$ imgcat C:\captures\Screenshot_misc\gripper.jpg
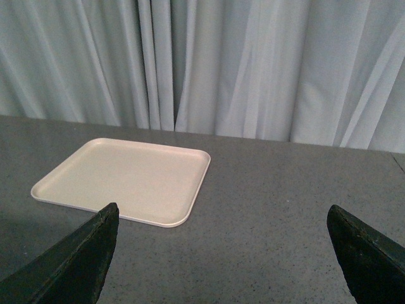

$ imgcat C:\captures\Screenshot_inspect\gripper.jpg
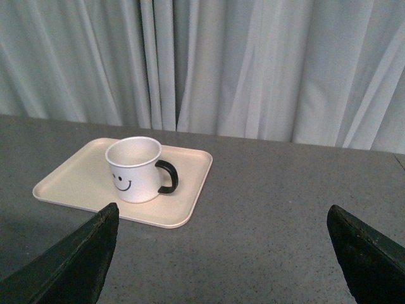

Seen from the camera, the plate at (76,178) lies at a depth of 507 mm.
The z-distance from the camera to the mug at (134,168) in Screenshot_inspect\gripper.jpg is 383 mm.
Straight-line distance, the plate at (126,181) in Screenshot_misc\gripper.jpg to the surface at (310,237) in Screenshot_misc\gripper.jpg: 343 mm.
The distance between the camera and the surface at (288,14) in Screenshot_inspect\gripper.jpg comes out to 471 mm.
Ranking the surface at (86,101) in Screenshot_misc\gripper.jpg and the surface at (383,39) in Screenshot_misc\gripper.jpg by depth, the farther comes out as the surface at (86,101) in Screenshot_misc\gripper.jpg.
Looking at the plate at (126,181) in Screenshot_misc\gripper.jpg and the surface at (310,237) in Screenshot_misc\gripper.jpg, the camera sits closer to the surface at (310,237) in Screenshot_misc\gripper.jpg.
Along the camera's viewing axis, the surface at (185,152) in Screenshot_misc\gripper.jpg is 579 mm out.
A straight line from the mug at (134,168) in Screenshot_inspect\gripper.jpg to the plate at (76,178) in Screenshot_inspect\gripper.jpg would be 197 mm long.
